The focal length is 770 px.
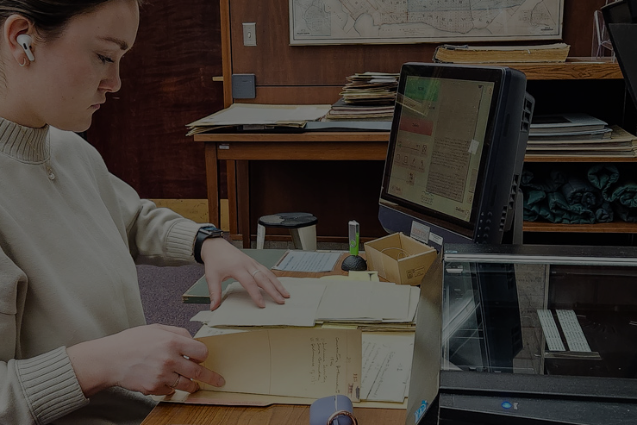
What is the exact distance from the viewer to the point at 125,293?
4.03 ft

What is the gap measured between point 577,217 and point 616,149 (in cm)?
26

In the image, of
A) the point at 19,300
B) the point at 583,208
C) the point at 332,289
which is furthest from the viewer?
the point at 583,208

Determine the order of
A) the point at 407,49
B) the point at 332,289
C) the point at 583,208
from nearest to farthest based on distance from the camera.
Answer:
the point at 332,289 → the point at 583,208 → the point at 407,49

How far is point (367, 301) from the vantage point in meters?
1.30

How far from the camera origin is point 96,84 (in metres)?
1.10

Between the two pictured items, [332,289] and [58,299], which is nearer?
[58,299]

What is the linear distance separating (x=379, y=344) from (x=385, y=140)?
5.45 ft

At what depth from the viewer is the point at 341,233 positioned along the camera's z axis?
3.68m

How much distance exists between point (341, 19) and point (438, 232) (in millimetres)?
2079

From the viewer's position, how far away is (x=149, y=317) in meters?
3.18

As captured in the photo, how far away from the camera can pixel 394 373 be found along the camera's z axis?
1.08 meters

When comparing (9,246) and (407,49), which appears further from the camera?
(407,49)

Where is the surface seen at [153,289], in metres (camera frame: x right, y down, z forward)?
(-0.77, 0.36, 3.56)

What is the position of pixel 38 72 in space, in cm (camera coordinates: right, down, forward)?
(-39, -19, 106)

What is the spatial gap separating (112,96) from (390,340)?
3.81 meters

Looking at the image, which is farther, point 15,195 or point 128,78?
point 128,78

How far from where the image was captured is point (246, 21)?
3.44 m

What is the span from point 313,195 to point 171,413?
8.88 feet

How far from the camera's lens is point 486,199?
137 cm

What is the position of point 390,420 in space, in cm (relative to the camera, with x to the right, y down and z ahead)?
(9, 26, 97)

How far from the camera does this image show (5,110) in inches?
43.4

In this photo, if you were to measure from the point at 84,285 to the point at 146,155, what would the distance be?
3.70m
